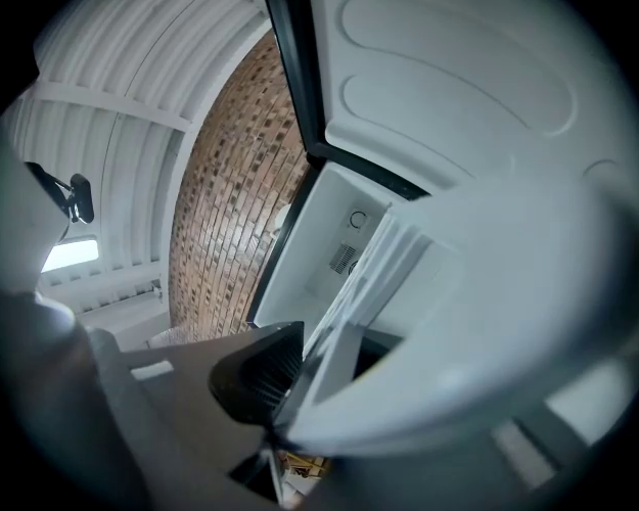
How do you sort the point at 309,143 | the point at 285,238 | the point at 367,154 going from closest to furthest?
the point at 367,154
the point at 309,143
the point at 285,238

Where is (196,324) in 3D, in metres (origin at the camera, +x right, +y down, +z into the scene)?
(-1.087, 0.619, 1.107)

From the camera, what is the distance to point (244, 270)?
76.9 centimetres

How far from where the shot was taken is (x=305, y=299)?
0.483 metres

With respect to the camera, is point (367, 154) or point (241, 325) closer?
point (367, 154)

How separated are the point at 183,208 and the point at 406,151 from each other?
136.8 cm

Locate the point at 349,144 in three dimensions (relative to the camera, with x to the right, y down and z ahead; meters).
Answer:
(0.028, -0.107, 0.128)

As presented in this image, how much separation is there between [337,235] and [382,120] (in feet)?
1.126

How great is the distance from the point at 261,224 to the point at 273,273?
47.7 centimetres

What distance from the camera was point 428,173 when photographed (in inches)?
4.06

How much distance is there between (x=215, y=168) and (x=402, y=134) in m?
1.026

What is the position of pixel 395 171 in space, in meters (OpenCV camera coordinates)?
(0.069, -0.077, 0.122)

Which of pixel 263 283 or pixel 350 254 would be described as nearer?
pixel 263 283

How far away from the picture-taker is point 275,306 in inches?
14.24

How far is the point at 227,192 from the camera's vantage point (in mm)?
727

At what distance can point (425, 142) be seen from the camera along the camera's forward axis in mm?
86

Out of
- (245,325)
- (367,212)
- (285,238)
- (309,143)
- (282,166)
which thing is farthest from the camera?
(245,325)

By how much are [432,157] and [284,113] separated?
2.563ft

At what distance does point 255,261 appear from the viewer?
73.4 cm

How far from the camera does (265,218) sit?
67.3 centimetres

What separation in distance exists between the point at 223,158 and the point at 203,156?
0.233m

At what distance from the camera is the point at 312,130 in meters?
0.133

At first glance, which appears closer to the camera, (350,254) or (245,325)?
(350,254)
